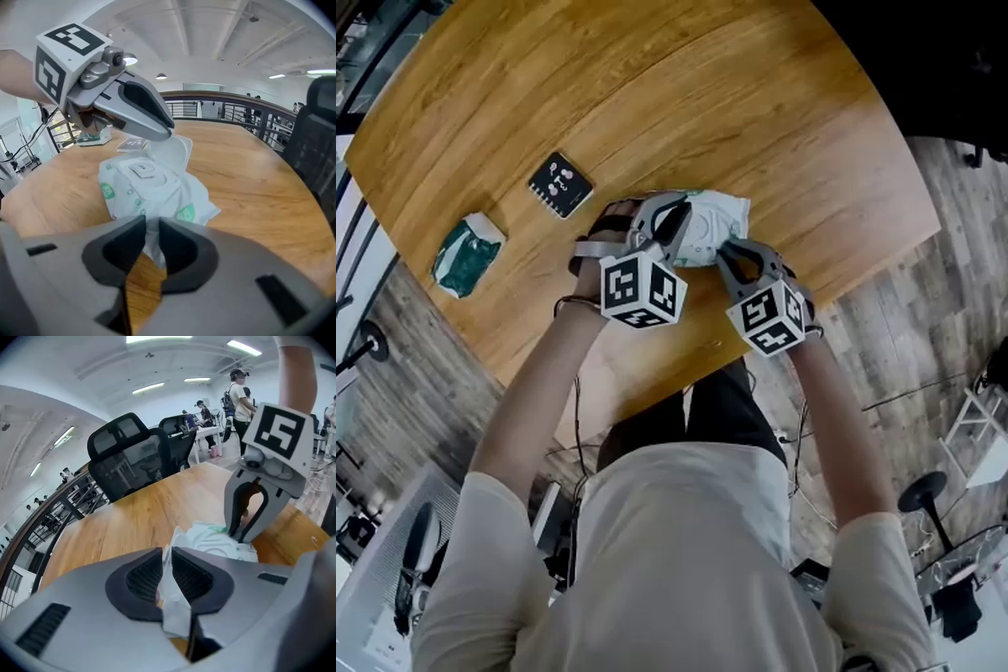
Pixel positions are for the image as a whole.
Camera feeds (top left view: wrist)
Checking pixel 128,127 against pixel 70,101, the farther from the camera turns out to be pixel 128,127.
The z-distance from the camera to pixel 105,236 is 5.5 cm.
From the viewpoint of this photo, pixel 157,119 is 12.0 cm away.
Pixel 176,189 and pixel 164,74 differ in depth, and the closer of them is pixel 176,189.
